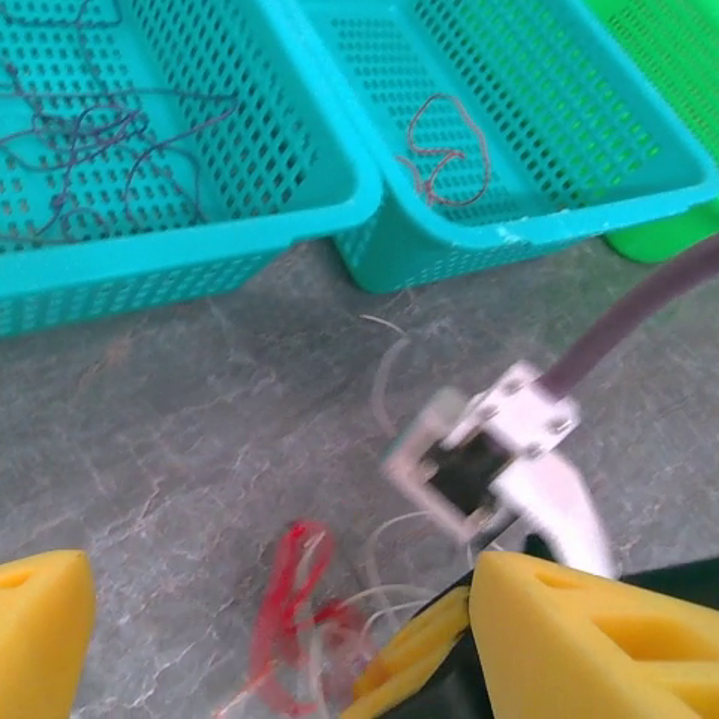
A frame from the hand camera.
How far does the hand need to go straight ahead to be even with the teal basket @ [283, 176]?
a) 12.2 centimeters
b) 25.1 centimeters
b
